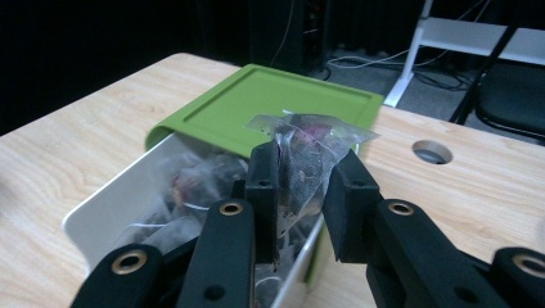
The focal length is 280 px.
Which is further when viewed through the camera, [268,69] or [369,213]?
[268,69]

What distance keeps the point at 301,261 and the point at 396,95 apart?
5.342 ft

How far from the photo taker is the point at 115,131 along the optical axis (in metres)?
0.417

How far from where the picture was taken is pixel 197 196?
0.195 m

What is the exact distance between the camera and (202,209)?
0.627 feet

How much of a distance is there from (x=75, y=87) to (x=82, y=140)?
0.754 metres

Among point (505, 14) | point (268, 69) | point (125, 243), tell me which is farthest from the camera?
point (505, 14)

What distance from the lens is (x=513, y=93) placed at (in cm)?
79.5

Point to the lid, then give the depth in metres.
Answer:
[270,107], 0.230 metres

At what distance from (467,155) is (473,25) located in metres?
1.516

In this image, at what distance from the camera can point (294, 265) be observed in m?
0.126

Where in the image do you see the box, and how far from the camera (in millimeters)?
(116, 198), 192 millimeters

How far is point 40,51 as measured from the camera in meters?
0.860

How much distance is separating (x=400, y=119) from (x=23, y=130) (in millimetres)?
578

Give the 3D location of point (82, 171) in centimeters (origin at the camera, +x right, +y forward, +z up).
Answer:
(-24.1, 35.4, -2.1)

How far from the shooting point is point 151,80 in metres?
0.540

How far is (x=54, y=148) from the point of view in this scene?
39.0 cm

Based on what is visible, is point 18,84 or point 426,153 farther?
point 18,84

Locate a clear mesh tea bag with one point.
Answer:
(309,159)

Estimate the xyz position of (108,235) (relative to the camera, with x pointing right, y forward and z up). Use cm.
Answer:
(-11.4, 19.3, -5.6)
